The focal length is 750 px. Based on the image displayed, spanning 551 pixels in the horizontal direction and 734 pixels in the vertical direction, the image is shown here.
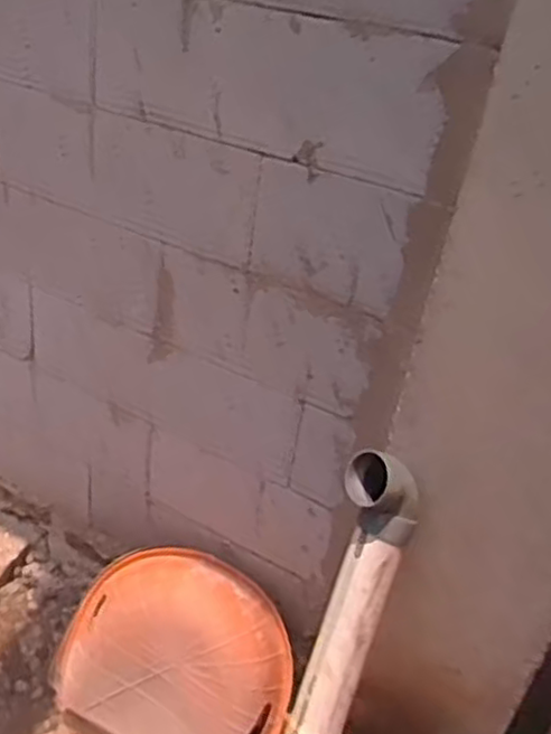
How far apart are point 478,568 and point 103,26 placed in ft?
3.236

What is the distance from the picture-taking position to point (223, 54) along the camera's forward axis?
3.279 feet

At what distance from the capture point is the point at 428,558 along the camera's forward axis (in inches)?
48.35

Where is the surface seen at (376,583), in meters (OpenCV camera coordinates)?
(0.136, 0.301, 1.132)

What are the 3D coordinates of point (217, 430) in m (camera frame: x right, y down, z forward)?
(-0.112, 0.110, 1.392)

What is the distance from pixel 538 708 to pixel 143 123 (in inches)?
46.20

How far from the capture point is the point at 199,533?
5.074 feet

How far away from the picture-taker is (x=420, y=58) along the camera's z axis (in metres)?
0.874

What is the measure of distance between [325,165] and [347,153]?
0.038 metres

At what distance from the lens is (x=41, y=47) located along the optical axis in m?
1.136

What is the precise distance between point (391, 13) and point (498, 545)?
0.742 metres

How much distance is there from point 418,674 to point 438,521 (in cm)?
33.5

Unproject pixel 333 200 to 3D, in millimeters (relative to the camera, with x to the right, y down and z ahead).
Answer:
(76, -232, 1029)

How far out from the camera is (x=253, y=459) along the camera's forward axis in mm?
1378

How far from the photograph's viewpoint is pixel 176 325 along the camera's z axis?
51.68 inches

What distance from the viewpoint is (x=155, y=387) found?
1.421 metres

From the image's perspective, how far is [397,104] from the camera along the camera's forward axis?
3.011ft

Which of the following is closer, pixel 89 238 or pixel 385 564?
pixel 385 564

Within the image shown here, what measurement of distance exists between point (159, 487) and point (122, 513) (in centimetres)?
16.0
